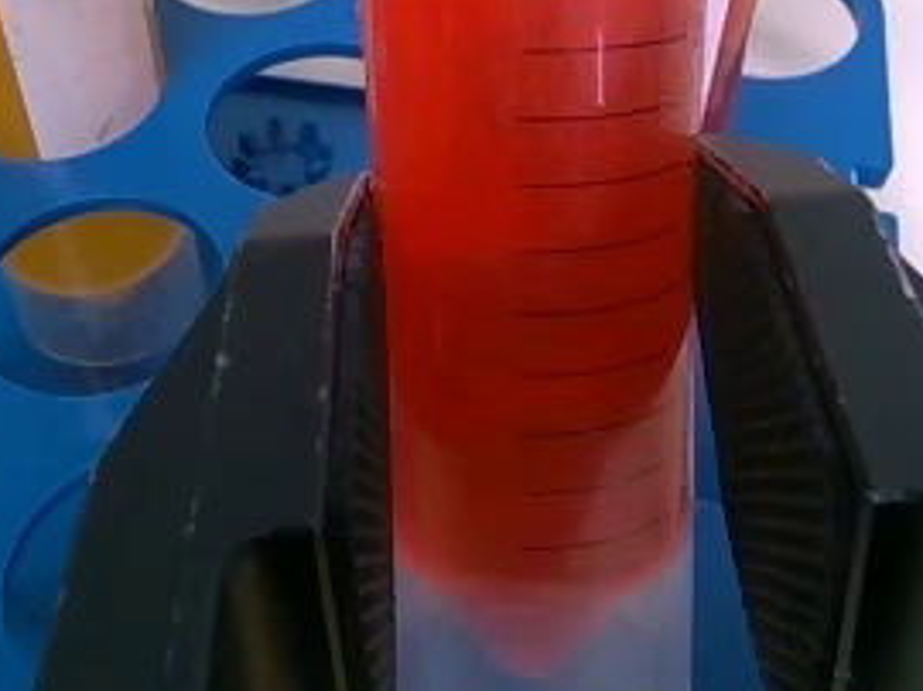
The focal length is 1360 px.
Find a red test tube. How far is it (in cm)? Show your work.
Pixel: (524, 15)
Edge pixels: (366, 52), (701, 58)
Span in the image = √((701 - 366)² + (58 - 52)²) = 335 px
Actual span ≈ 2.5 cm
Distance = focal length × actual span / span in the image = 1360 × 2.5 / 335 = 10.1 cm
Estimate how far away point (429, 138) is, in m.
0.10
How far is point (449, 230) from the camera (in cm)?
10.2
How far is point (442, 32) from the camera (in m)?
0.10
